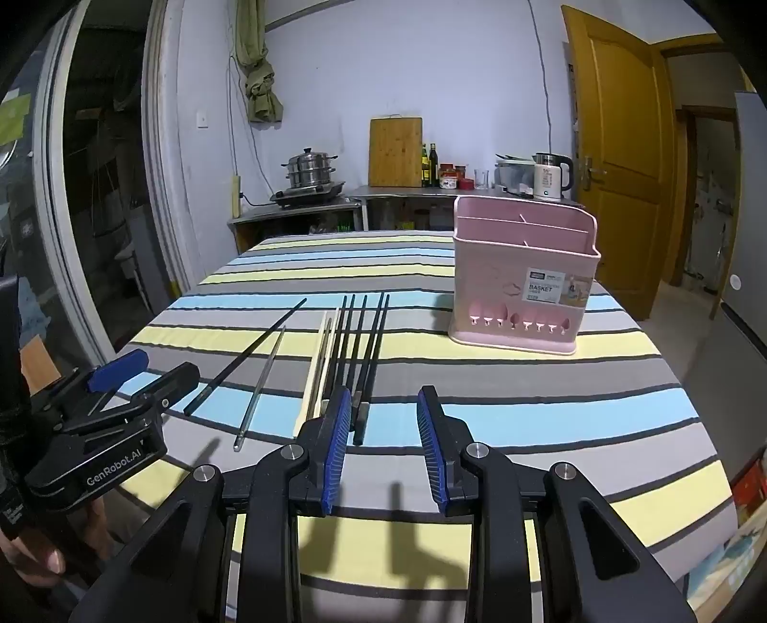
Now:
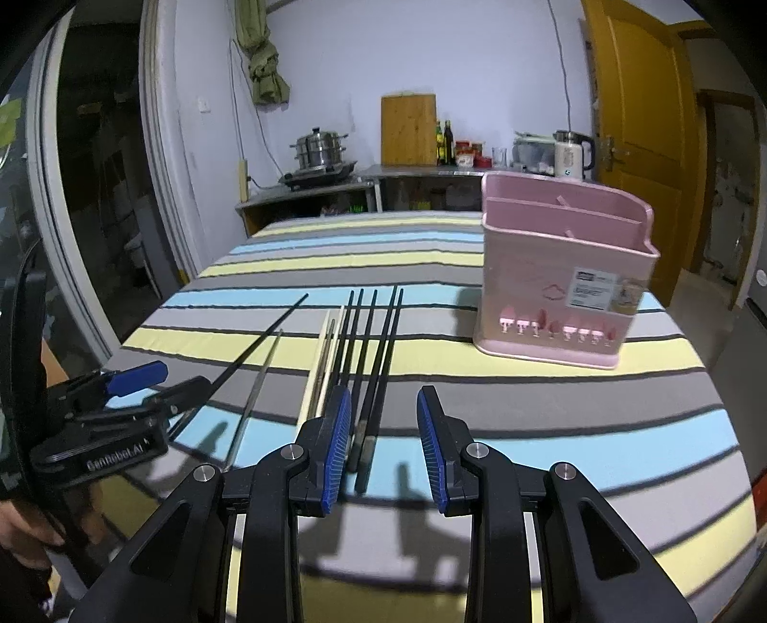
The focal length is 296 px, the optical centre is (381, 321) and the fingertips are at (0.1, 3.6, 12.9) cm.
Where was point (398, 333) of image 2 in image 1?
[385, 328]
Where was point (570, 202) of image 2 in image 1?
[529, 218]
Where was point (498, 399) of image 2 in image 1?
[469, 376]
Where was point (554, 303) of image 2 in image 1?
[513, 298]
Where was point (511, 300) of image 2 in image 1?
[477, 297]
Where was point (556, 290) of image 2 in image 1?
[513, 287]
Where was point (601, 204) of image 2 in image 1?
[558, 219]
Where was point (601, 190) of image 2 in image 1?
[558, 207]
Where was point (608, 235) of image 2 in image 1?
[560, 243]
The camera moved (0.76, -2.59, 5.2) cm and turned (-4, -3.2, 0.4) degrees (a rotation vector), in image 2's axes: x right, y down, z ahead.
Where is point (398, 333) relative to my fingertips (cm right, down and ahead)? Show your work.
Match in image 1: (385, 328)
Lens distortion: small
Corrected for the turn = (385, 328) rotated by (4, 3.2, -0.4) degrees = (402, 307)
Shift in y = 307 − 333 = -26 px
Pixels from centre = 307 − 321 = -14 px
Depth = (focal length × move down − pixels from centre × move ahead) / shift = (296 × (-2.59) − (-14) × 5.2) / (-26) = (-766.64 − (-72.8)) / (-26) = -693.84 / (-26) = 26.7 cm
Right of the camera = (x − centre x) × depth / focal length = (398 − 381) × 26.7 / 296 = 1.5 cm
Down from the camera = (y − centre y) × depth / focal length = (333 − 321) × 26.7 / 296 = 1.1 cm
From the fingertips = (right, down, depth) − fingertips = (1.5, 1.1, 26.7) − (0.1, 3.6, 12.9) = (1.4, -2.5, 13.8) cm
Between the fingers? no
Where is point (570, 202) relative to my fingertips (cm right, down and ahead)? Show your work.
Match in image 1: (529, 218)
Lens distortion: too large to triangulate
Depth by eye ≈ 21.7 cm
Right of the camera ≈ 17.5 cm
Down from the camera ≈ -11.1 cm
From the fingertips = (right, down, depth) − fingertips = (17.5, -11.1, 21.7) − (0.1, 3.6, 12.9) = (17.4, -14.7, 8.8) cm
Between the fingers? no
